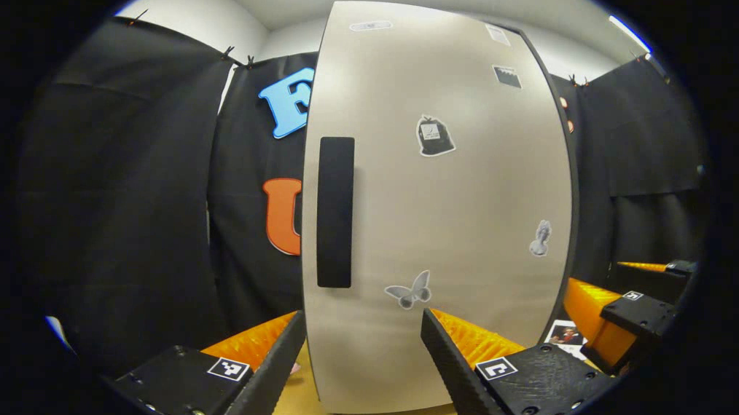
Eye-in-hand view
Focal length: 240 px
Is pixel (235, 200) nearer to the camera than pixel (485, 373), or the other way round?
pixel (485, 373)
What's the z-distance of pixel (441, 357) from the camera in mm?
109
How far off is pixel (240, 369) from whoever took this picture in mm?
65
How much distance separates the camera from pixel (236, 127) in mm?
746
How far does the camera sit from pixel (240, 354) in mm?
82
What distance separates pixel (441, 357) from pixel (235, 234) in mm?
800
